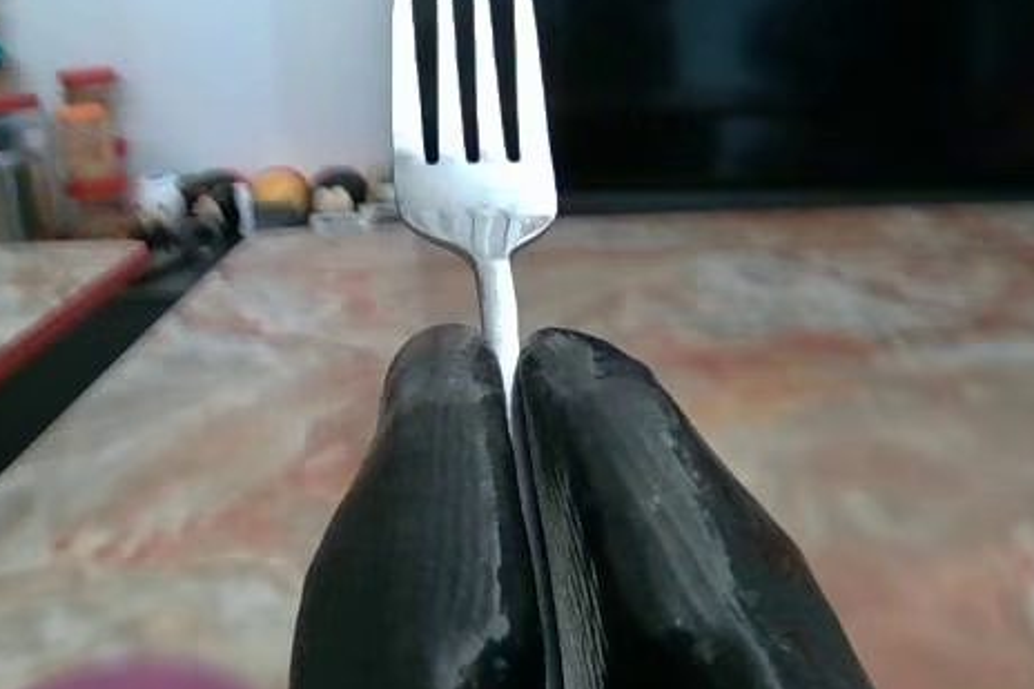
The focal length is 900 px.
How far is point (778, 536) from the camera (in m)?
0.065
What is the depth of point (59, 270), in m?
0.856
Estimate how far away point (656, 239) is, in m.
0.834
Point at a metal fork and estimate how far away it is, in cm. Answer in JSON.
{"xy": [484, 208], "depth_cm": 12.3}
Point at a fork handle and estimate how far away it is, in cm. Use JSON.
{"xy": [493, 273], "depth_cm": 11.6}
